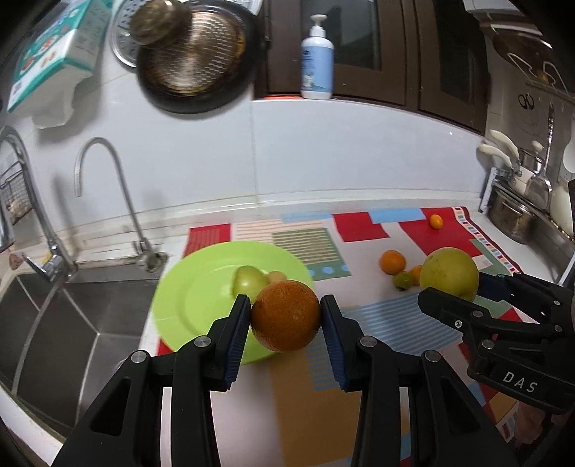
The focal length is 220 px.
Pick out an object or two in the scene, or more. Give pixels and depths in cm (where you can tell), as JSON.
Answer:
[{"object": "green fruit", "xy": [248, 278], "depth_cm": 26.3}, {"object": "pan", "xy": [194, 58]}, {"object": "small tan fruit", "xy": [277, 277]}, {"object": "steel sink", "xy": [47, 316]}, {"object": "green plate", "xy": [194, 287], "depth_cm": 29.9}, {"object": "soap bottle", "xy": [316, 61], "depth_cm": 29.3}]

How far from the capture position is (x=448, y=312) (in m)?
0.104

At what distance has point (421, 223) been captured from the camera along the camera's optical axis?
44.3 centimetres

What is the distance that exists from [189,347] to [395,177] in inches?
20.31

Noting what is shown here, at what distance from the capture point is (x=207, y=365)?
0.068 meters

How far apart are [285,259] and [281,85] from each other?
34.5 cm

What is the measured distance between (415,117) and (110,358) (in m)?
0.719

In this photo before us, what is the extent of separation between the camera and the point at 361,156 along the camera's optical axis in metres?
0.410

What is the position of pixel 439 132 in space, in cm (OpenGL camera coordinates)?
(37.4, 27.0, -38.7)

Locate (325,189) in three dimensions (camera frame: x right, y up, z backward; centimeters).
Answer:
(8.5, 11.3, -44.5)

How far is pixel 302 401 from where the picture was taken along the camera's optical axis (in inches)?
6.95

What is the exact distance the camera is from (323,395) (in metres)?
0.181

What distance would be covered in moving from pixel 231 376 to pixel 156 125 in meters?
0.417

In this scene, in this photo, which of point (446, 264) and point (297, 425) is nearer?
point (446, 264)

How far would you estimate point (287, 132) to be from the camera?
364 mm

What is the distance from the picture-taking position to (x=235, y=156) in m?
0.377

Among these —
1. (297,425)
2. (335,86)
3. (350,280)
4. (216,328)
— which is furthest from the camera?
(335,86)

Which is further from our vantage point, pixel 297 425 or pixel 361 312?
pixel 361 312
